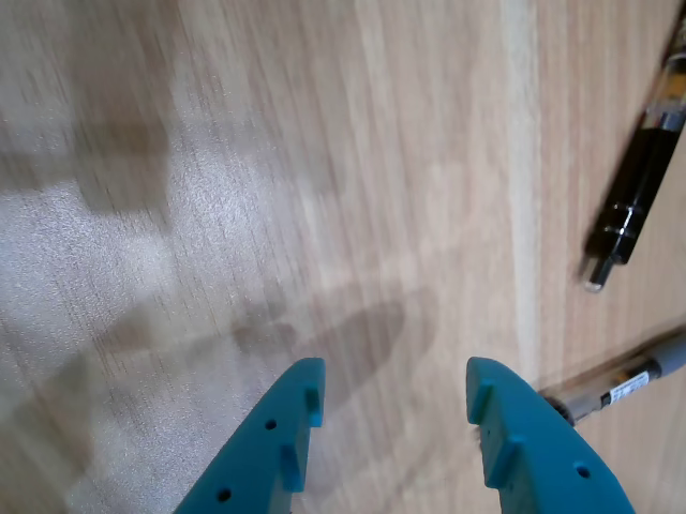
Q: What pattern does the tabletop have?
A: Streaky wood grain
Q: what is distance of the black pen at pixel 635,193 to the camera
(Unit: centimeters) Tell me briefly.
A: Around 20.7 centimeters.
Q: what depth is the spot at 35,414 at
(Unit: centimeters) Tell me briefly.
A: Close to 15.0 centimeters.
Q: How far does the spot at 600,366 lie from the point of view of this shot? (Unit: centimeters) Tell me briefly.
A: Close to 26.8 centimeters.
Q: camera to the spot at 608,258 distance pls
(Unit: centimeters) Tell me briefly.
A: About 21.7 centimeters.
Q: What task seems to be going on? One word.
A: Grasping
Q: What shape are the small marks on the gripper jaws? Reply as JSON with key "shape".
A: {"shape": "round"}
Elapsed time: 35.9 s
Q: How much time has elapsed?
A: The elapsed time is 35.9 s.
